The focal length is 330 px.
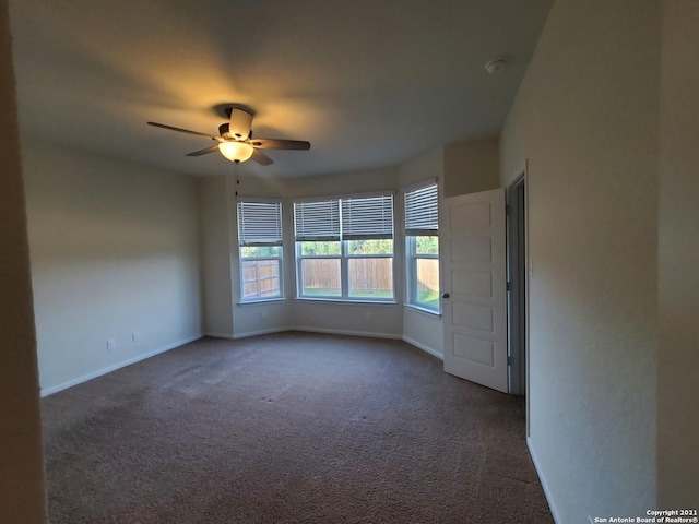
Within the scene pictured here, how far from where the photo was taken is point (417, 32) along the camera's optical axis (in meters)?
1.80

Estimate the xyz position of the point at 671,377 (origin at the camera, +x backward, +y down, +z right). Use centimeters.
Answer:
(-65, 23, 64)

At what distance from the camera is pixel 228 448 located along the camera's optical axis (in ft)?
7.91

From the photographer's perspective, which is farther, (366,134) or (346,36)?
(366,134)

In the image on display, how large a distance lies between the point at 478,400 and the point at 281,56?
10.4 feet

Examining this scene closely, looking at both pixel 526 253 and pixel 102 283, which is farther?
pixel 102 283

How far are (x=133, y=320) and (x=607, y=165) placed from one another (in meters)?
5.01

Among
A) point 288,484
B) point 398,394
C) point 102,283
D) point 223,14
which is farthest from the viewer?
point 102,283

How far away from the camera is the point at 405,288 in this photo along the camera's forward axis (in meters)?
4.82

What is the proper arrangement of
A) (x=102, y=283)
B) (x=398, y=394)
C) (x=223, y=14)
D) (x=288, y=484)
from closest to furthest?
(x=223, y=14)
(x=288, y=484)
(x=398, y=394)
(x=102, y=283)

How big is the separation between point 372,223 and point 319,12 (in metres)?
3.46

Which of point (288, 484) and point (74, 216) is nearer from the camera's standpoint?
point (288, 484)

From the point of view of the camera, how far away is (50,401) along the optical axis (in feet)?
10.6

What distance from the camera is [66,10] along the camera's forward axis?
1.60 m

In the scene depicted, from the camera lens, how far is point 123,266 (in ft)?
13.8

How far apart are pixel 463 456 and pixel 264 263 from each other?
4.15 m

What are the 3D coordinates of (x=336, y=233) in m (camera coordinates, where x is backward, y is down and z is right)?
(-5.27, -0.46, -0.20)

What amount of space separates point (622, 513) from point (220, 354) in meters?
4.36

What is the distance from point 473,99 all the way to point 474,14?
1031 mm

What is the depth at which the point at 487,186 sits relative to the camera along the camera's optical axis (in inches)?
146

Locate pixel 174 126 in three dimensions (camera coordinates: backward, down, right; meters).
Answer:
(-3.05, -1.26, -1.63)

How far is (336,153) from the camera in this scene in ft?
13.3

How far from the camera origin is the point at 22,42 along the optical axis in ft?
5.86
